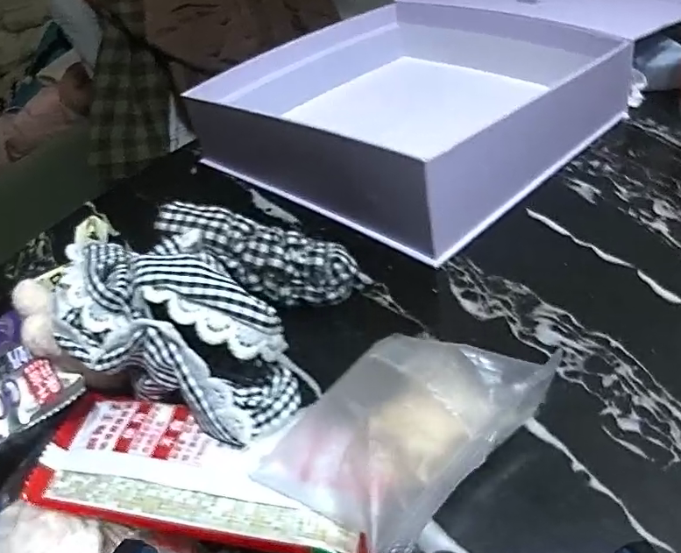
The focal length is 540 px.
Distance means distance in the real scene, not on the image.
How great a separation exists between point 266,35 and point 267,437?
2.815ft

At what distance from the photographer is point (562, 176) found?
0.297m

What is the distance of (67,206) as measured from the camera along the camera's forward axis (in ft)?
3.323

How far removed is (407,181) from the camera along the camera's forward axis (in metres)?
0.236

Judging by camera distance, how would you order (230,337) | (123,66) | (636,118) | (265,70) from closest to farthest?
(230,337), (636,118), (265,70), (123,66)

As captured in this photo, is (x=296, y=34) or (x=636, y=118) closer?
(x=636, y=118)

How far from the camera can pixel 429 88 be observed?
0.413 metres

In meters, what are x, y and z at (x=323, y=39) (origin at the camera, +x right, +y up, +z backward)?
(-0.017, 0.197, -0.418)

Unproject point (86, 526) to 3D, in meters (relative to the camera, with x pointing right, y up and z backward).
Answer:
(-0.094, -0.085, -0.164)

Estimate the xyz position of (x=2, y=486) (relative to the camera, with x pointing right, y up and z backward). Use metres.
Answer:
(-0.145, -0.079, -0.182)

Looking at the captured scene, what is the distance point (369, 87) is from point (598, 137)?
190 mm

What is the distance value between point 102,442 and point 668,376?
0.741ft

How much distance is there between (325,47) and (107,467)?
1.191 feet

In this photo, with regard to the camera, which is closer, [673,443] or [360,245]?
[673,443]

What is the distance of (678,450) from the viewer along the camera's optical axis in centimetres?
16.0

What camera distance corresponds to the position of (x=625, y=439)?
169 millimetres

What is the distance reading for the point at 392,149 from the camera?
231mm

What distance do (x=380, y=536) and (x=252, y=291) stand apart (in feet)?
0.458

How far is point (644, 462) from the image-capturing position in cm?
16.0

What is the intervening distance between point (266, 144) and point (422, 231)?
0.384 ft

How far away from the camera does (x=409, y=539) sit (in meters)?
0.120

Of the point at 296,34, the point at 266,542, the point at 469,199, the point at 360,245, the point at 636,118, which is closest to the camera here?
the point at 266,542

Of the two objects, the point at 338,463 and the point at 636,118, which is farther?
the point at 636,118
